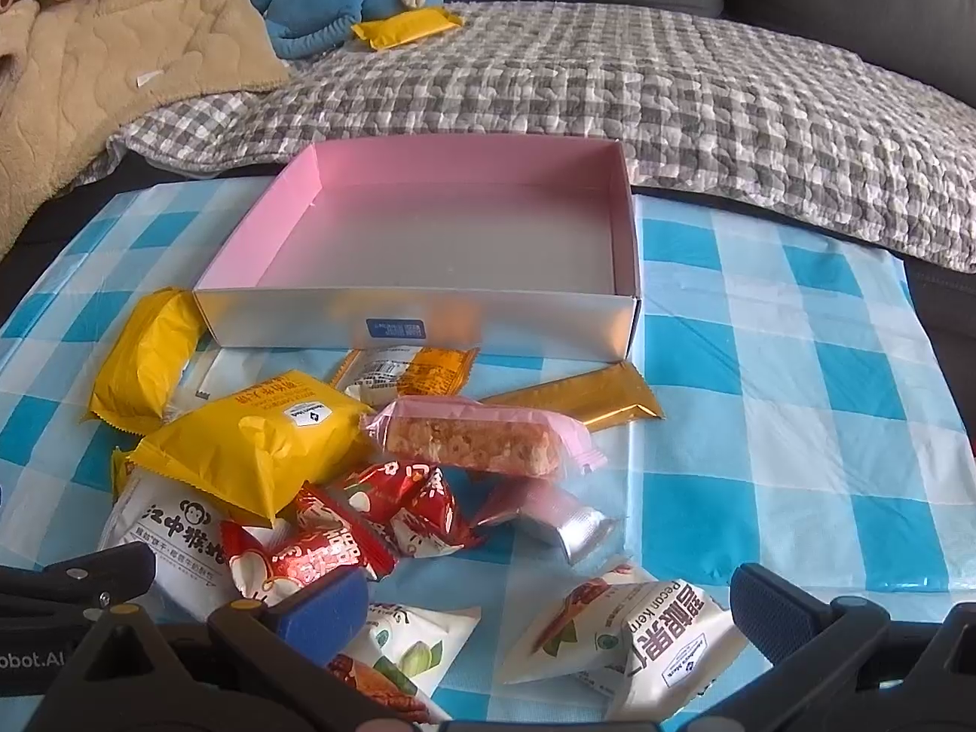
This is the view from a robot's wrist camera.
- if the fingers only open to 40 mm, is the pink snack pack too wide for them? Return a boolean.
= False
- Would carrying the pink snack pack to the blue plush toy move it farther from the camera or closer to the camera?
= farther
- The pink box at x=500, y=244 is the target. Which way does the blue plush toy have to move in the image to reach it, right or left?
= right
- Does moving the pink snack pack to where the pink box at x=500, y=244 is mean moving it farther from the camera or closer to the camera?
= farther
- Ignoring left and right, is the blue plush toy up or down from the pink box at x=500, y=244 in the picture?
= up
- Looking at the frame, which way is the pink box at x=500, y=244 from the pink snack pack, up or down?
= up
